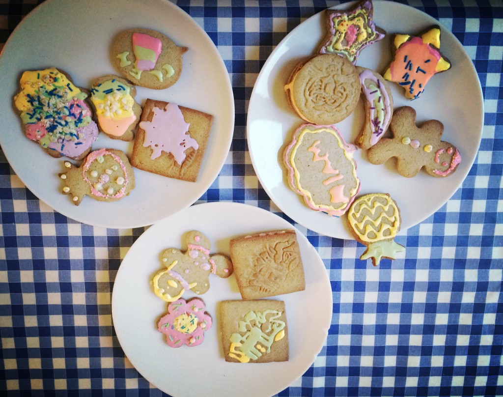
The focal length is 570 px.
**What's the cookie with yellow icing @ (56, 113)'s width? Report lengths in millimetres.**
68 millimetres

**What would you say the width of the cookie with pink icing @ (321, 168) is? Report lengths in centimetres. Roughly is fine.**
7 centimetres

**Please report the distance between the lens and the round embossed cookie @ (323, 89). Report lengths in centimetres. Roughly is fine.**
52 centimetres

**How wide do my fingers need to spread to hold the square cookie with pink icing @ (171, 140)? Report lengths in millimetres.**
66 millimetres

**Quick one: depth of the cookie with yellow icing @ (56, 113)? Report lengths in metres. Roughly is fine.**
0.52 metres

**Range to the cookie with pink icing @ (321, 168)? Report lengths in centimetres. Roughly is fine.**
54 centimetres

